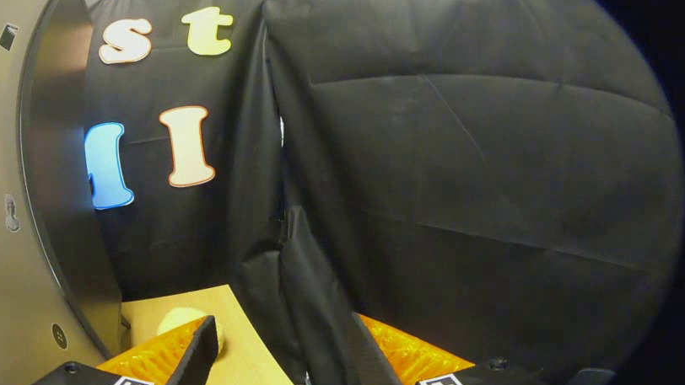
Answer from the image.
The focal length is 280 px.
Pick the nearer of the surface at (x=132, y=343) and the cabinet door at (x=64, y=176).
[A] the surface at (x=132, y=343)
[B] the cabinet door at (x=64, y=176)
B

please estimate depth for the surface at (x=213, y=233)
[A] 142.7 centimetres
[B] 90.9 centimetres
B

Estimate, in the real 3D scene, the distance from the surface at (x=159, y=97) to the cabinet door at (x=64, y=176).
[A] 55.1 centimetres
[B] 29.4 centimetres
A

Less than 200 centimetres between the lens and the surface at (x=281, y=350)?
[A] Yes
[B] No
A

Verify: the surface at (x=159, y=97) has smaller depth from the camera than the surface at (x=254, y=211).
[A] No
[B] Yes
B

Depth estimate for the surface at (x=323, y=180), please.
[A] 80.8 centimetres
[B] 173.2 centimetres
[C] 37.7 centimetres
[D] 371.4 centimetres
A

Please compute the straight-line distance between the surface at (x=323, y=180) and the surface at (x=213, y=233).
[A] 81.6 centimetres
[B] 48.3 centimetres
B

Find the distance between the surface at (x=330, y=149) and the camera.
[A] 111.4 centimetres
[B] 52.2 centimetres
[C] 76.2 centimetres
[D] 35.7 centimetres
C

